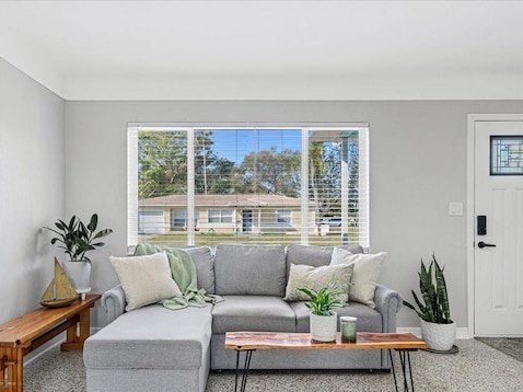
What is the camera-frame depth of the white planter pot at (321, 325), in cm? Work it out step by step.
Opposite edges: (323, 315), (323, 342)
Real span across the view ~ 15.7 cm
Apparent span = 342 - 315 = 27 px
Focal length ~ 390 px
Distance from the camera = focal length * real span / apparent span = 390 * 15.7 / 27 = 226.8 cm
